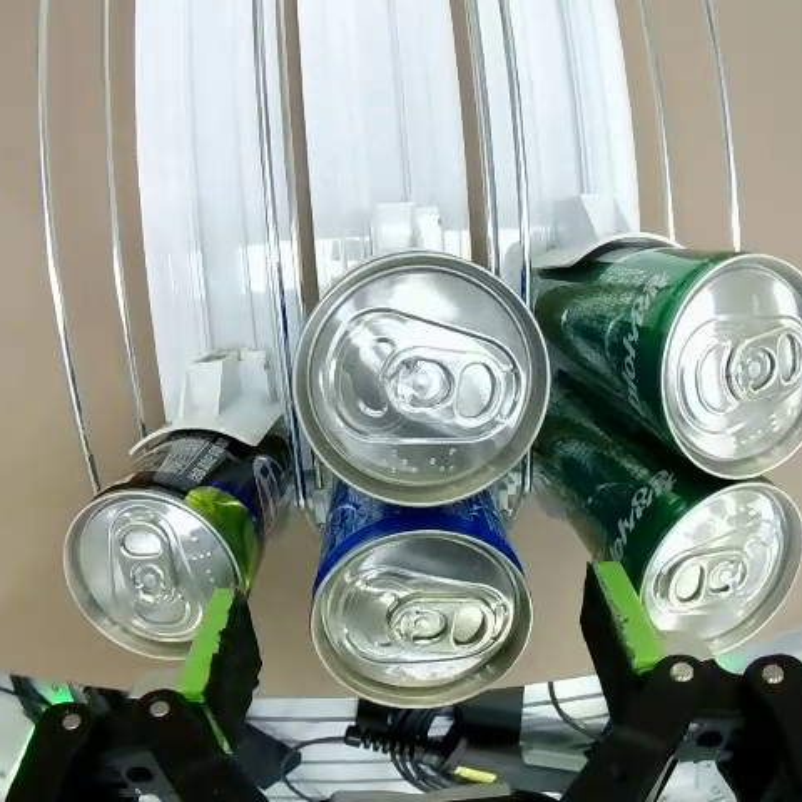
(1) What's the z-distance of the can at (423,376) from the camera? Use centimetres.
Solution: I'd say 11.7 centimeters.
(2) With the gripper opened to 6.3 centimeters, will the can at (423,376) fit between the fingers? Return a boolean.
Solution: true
